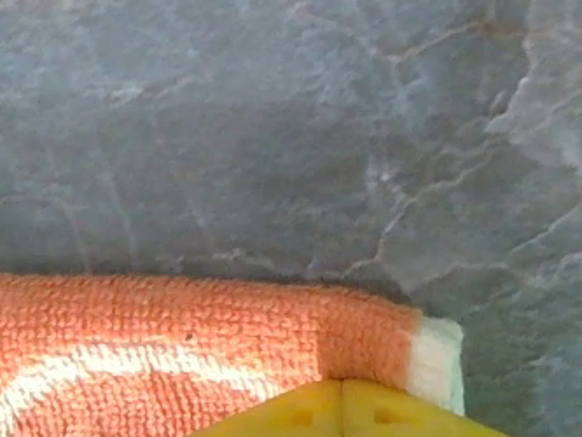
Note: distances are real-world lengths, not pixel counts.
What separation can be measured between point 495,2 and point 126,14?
1.91 inches

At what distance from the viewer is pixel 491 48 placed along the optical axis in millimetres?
84

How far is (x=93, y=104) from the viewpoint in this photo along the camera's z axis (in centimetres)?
9.4

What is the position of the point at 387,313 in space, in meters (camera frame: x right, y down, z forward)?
(0.013, 0.012, 0.091)

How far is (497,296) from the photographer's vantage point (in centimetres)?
9.1

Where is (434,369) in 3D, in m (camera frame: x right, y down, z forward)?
(0.018, 0.019, 0.088)

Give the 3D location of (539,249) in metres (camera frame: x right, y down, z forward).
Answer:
(0.033, 0.004, 0.089)

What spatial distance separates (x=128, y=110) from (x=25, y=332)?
3.3cm

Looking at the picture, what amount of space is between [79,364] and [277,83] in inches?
1.85

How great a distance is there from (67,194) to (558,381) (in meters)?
0.07

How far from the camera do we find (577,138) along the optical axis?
0.09m

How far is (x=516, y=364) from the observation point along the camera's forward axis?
9.3cm

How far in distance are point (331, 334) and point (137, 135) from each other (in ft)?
0.12

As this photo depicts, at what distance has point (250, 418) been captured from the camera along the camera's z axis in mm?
82

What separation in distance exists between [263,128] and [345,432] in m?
0.04

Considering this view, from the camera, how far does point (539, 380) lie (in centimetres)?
9.3

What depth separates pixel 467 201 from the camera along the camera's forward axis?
0.293 ft

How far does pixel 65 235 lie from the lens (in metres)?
0.10
